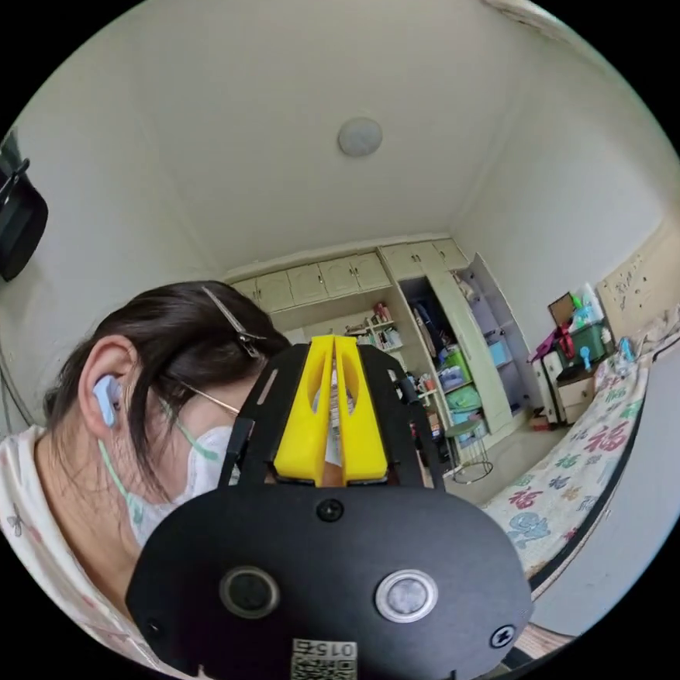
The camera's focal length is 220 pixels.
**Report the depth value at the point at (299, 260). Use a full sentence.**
The point at (299, 260) sits 279.6 cm from the camera.

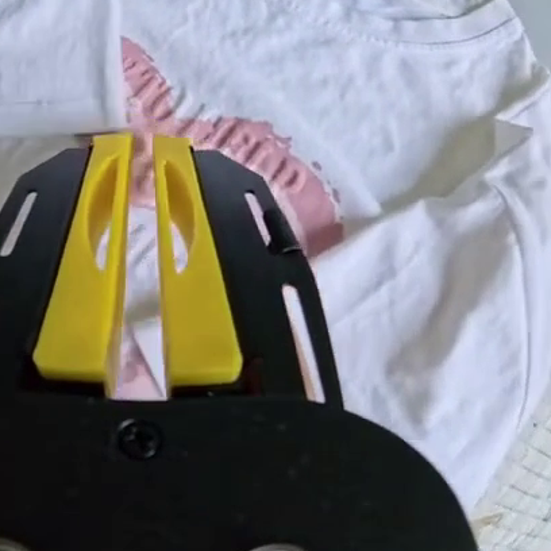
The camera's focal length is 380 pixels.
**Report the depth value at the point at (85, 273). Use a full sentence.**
The point at (85, 273) sits 7.2 cm from the camera.

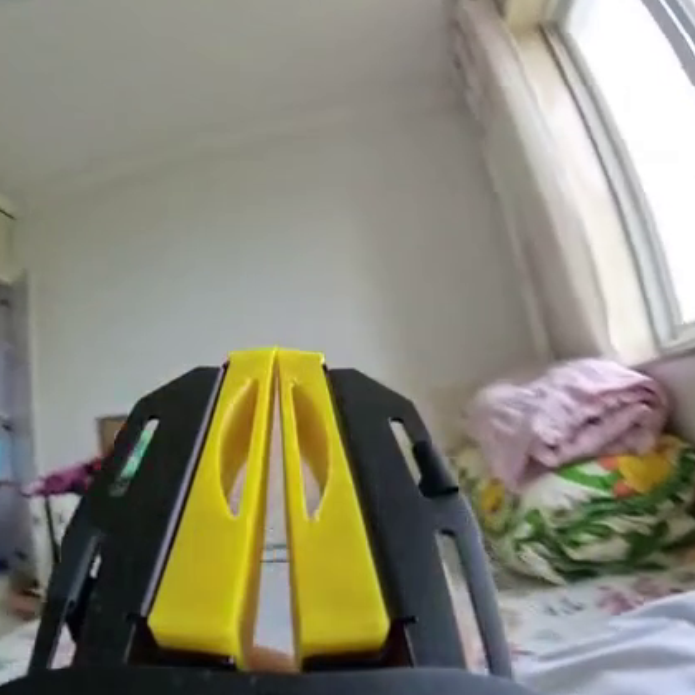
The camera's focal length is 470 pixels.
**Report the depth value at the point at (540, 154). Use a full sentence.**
The point at (540, 154) sits 186.0 cm from the camera.

